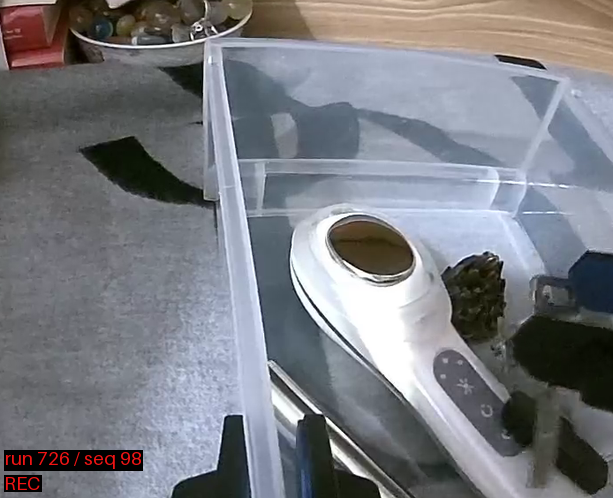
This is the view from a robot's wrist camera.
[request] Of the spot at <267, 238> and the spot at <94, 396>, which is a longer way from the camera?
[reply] the spot at <267, 238>
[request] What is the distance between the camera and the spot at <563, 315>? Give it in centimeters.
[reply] approximately 16.7 centimeters
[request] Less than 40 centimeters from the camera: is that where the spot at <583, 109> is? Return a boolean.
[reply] true
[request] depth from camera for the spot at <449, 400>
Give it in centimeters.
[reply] approximately 15.8 centimeters
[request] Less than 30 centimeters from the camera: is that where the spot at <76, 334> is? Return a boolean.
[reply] true
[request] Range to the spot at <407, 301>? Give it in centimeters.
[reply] approximately 16.7 centimeters
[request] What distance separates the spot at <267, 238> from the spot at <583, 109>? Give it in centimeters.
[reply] approximately 14.9 centimeters
